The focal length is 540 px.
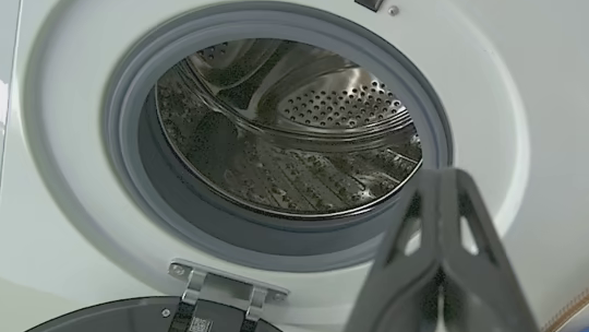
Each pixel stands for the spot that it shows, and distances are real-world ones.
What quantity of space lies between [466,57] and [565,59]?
0.087 meters

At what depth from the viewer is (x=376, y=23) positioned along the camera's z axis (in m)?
0.454

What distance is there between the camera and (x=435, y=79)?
0.479 meters

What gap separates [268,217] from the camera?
2.356 feet

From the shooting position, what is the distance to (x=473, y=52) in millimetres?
452

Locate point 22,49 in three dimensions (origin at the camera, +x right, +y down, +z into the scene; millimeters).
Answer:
(-223, -98, 513)

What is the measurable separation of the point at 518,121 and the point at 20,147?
0.476 metres

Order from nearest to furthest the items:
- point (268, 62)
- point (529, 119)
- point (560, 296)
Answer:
point (529, 119) → point (560, 296) → point (268, 62)

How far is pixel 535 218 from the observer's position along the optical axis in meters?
0.546

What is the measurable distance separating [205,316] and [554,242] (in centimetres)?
41.1

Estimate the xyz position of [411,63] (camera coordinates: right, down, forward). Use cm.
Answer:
(10.3, -9.3, 47.7)

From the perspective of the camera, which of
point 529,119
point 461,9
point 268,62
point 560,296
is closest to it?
point 461,9

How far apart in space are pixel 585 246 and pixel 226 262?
42.4 cm

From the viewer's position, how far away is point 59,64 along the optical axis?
1.718 ft

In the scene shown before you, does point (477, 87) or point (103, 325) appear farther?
point (103, 325)

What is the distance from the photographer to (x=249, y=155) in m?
0.970

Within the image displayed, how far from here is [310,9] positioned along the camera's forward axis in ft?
1.511

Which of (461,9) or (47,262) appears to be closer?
(461,9)

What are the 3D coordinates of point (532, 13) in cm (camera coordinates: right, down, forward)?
(18.8, -12.4, 40.3)

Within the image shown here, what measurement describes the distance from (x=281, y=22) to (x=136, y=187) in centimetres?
25.9

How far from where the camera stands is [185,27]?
0.483 meters

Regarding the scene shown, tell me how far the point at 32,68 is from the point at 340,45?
0.265 m

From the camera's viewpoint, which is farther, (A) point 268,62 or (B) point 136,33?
(A) point 268,62
